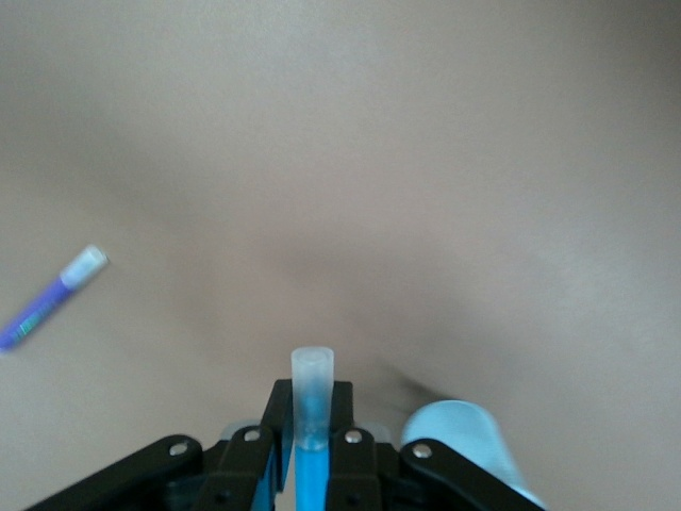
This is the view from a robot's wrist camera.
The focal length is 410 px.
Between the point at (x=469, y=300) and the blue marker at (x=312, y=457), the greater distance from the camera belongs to the point at (x=469, y=300).
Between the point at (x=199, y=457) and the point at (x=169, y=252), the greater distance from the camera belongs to the point at (x=169, y=252).
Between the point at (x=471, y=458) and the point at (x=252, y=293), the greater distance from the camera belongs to the point at (x=252, y=293).
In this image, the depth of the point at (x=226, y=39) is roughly 0.29 m.
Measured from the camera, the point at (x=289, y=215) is 0.32 m away.
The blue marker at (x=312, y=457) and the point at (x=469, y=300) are 0.22 m apart.
